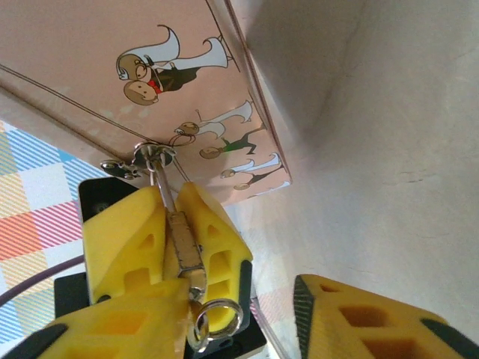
**Question:** Keeping the small brass padlock at (183, 242) still, would the gripper need to go left to be in line with it? Answer in JSON.
**Answer:** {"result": true}

**Question:** what's the camera-frame offset from the small brass padlock at (183, 242) to the key at (196, 292) (left/right, up/down, forward/back)? Report lengths in metres. Use signs: + is right and down and forward. Answer in JSON.
**Answer:** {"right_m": 0.004, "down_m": 0.018, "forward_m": 0.002}

